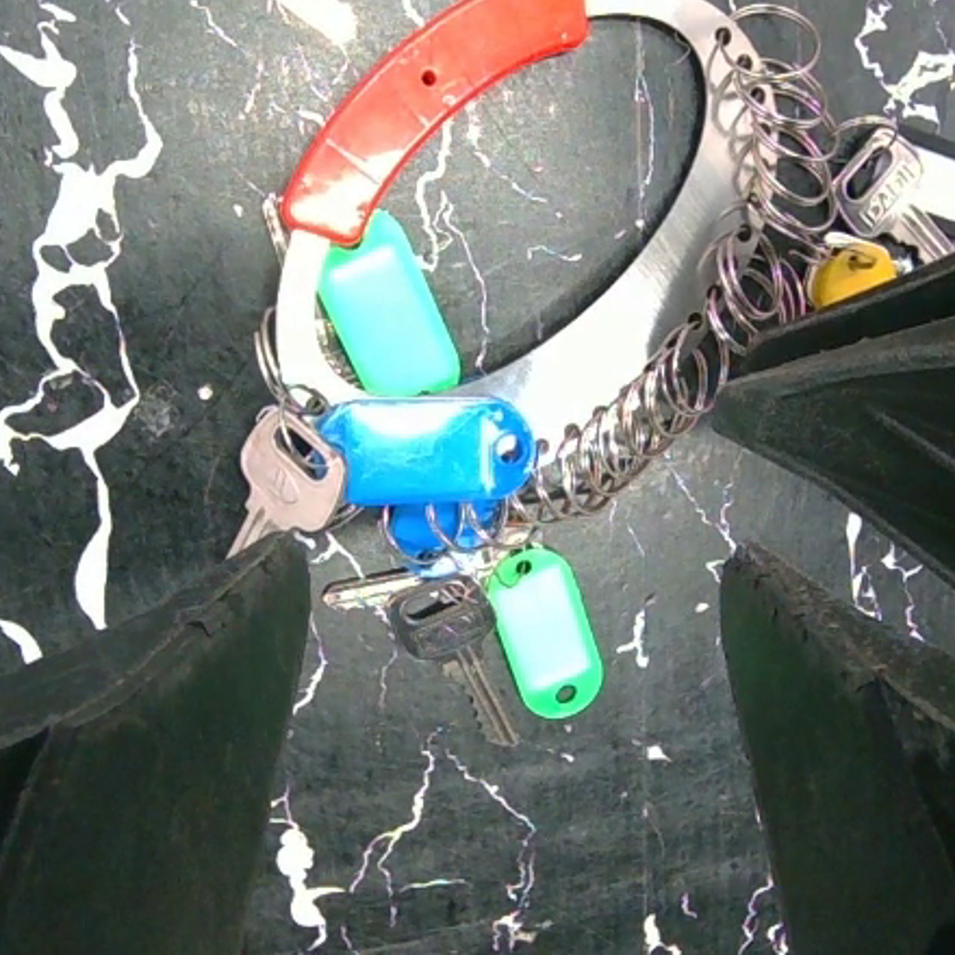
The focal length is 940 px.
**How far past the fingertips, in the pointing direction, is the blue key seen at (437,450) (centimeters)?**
The blue key seen at (437,450): 4.4 centimeters.

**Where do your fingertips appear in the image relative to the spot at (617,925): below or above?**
The fingertips appear above the spot at (617,925) in the image.

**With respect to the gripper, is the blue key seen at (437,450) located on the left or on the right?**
It's left for the blue key seen at (437,450).

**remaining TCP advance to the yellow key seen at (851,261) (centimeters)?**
The yellow key seen at (851,261): 10.3 centimeters.

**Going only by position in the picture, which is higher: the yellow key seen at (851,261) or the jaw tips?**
In the picture, the yellow key seen at (851,261) appears higher than the jaw tips.

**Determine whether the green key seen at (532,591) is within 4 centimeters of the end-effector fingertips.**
No.

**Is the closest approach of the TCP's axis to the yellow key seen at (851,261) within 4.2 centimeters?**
No.

